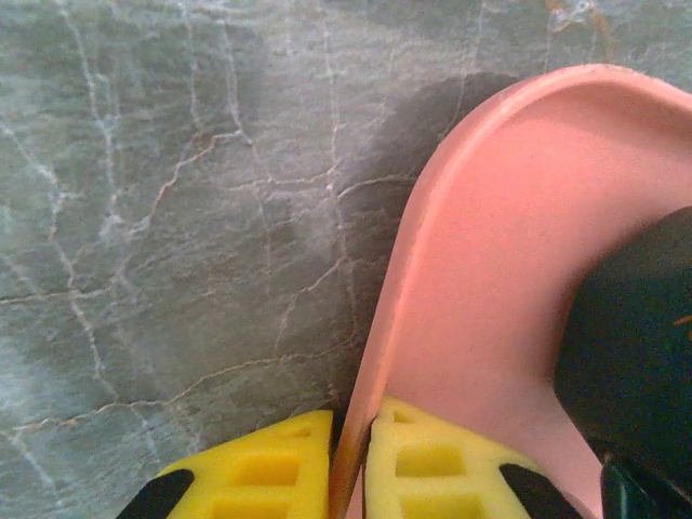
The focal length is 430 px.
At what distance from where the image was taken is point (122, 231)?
2.58 inches

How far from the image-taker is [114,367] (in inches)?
2.85

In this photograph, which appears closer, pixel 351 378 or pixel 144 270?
pixel 144 270

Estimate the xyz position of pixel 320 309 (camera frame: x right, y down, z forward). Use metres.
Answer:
(-0.004, 0.010, 0.083)

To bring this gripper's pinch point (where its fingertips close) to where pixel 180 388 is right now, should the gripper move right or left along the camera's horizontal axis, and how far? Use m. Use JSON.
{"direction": "left", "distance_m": 0.031}

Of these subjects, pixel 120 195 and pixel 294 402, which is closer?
pixel 120 195

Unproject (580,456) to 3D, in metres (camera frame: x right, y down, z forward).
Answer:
(0.070, 0.058, 0.124)

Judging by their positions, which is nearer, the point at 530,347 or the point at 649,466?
the point at 649,466

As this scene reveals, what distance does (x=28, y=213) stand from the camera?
60mm

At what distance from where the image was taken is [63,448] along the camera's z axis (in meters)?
0.07

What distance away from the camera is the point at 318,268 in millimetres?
80

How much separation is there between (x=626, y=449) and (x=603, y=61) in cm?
7.9

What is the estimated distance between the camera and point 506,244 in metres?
0.09

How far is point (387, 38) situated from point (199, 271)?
50 mm

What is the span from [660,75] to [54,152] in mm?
119

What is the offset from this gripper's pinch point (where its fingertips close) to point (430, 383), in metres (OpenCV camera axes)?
(0.019, -0.007, 0.002)

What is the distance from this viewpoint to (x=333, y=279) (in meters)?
0.08

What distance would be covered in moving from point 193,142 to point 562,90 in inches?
2.47

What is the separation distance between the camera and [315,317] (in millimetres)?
83

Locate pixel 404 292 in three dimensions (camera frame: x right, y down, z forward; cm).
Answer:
(1.1, 0.5, 7.2)

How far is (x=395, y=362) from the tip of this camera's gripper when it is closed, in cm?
1.7

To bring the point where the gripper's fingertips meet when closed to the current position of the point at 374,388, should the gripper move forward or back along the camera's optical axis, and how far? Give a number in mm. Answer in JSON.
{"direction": "back", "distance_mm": 17}

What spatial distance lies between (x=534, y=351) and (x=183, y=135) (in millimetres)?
93

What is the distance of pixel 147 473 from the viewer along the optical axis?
0.08 metres
